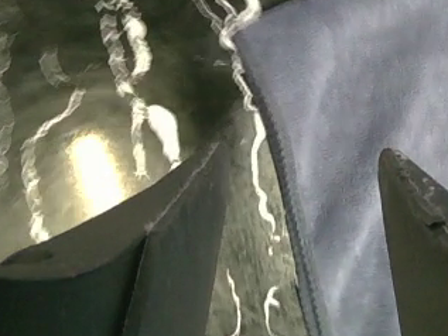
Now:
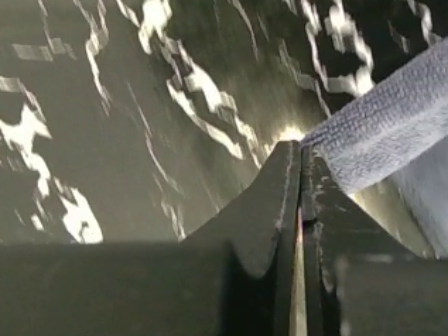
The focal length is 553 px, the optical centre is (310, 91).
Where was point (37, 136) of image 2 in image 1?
out of view
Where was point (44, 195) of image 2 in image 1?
out of view
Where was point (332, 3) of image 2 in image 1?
out of view
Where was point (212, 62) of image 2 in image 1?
out of view
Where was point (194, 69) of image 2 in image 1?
out of view
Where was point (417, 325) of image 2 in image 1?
on the gripper
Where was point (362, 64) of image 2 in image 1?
out of view
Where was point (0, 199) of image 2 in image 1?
out of view
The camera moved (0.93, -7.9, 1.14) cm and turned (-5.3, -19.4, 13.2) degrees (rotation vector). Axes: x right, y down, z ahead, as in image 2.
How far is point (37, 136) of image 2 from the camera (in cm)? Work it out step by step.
In image 1: out of view, so can't triangulate
Depth ~ 25.5 cm
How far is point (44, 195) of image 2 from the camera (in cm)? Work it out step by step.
In image 1: out of view, so can't triangulate
Depth ~ 26.0 cm
